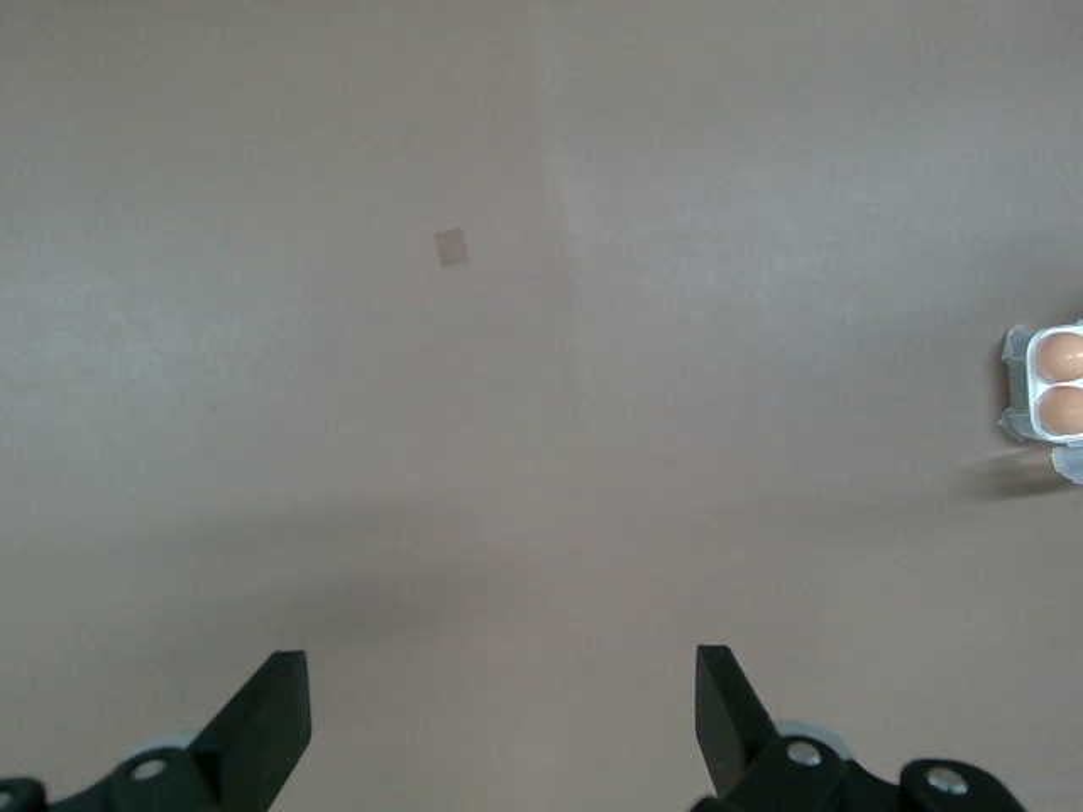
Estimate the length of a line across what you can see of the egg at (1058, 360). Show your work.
Physical size ≈ 4.1 cm
Edges: (1058, 332), (1058, 381)
Size in the image = 381 − 332 = 49 px
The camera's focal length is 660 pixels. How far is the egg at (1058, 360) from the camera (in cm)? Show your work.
Distance from the camera = focal length × physical size ÷ size in the image = 660 × 4.1 ÷ 49 = 55.2 cm
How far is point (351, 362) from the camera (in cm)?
56.8
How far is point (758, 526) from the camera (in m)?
0.59
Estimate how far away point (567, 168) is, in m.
0.56
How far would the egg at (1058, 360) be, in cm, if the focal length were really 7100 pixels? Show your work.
Distance from the camera = focal length × physical size ÷ size in the image = 7100 × 4.1 ÷ 49 = 594.1 cm
